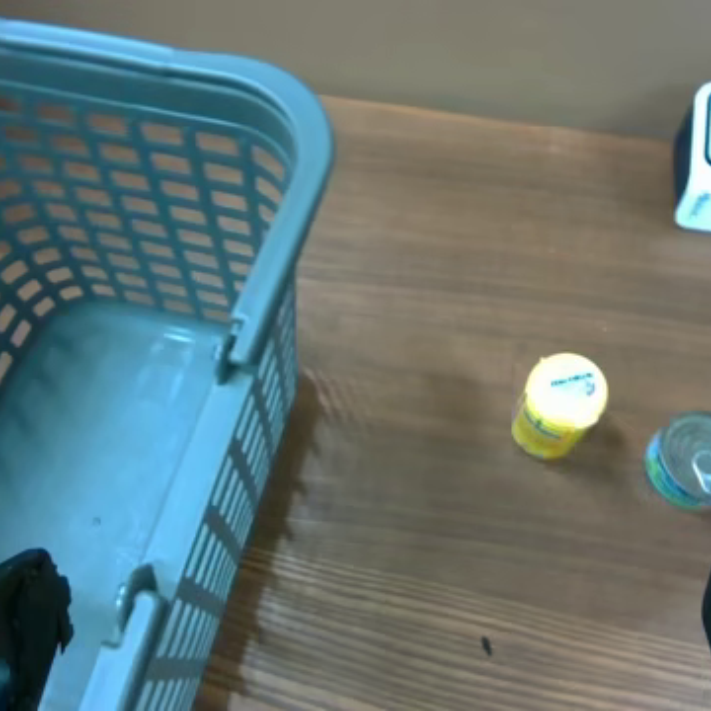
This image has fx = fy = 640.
Edge to edge, the tin can seen at <563, 401> spans 2 in.
Looking through the camera, the tin can seen at <563, 401> is about 18 in away.
